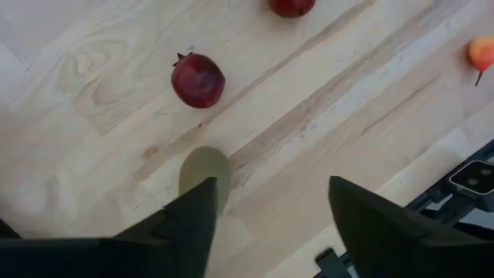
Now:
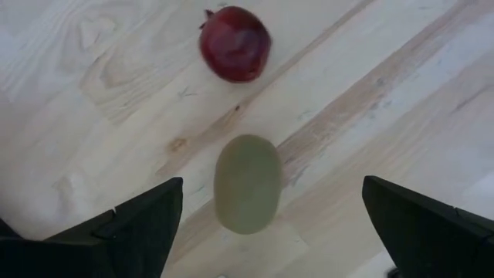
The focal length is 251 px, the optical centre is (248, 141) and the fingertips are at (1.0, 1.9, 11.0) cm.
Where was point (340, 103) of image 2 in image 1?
[278, 125]
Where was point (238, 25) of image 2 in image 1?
[201, 68]
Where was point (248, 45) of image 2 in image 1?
[207, 83]
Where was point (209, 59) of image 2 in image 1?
[178, 92]
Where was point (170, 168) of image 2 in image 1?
[144, 171]
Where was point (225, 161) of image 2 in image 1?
[188, 166]
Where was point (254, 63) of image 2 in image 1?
[211, 95]
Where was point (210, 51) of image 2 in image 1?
[179, 86]
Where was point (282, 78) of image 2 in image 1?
[234, 105]
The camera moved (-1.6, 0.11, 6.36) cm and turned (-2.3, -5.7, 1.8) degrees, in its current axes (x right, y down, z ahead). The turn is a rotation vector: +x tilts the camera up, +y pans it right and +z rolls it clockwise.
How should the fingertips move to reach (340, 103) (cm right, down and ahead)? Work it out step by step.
Match in image 1: (278, 125)
Lens distortion: small
Corrected for the turn = (278, 125) rotated by (2.3, 5.7, -1.8) degrees = (303, 113)
Parallax in x = 303 - 340 = -37 px
Pixels from centre = 303 - 248 = 55 px
Depth = (focal length * move right - pixels from centre * move ahead) / parallax = (251 * (-1.6) - 55 * 6.36) / (-37) = (-401.6 - 349.8) / (-37) = -751.4 / (-37) = 20.3 cm
Right of the camera = (x - centre x) * depth / focal length = (340 - 248) * 20.3 / 251 = 7.4 cm
Down from the camera = (y - centre y) * depth / focal length = (103 - 141) * 20.3 / 251 = -3.1 cm
Offset = (right, down, depth) - fingertips = (7.4, -3.1, 20.3) - (1.0, 1.9, 11.0) = (6.4, -5.0, 9.3) cm
Would the fingertips close on that exact spot? no
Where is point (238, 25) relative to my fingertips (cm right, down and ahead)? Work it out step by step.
Match in image 1: (201, 68)
Lens distortion: small
Corrected for the turn = (201, 68) rotated by (2.3, 5.7, -1.8) degrees = (224, 59)
Parallax in y = 59 - 25 = 34 px
Pixels from centre = 59 - 141 = -82 px
Depth = (focal length * move down - pixels from centre * move ahead) / parallax = (251 * 0.11 - (-82) * 6.36) / 34 = (27.61 - (-521.52)) / 34 = 549.13 / 34 = 16.2 cm
Right of the camera = (x - centre x) * depth / focal length = (238 - 248) * 16.2 / 251 = -0.6 cm
Down from the camera = (y - centre y) * depth / focal length = (25 - 141) * 16.2 / 251 = -7.5 cm
Offset = (right, down, depth) - fingertips = (-0.6, -7.5, 16.2) - (1.0, 1.9, 11.0) = (-1.6, -9.4, 5.2) cm
Would the fingertips close on that exact spot? no
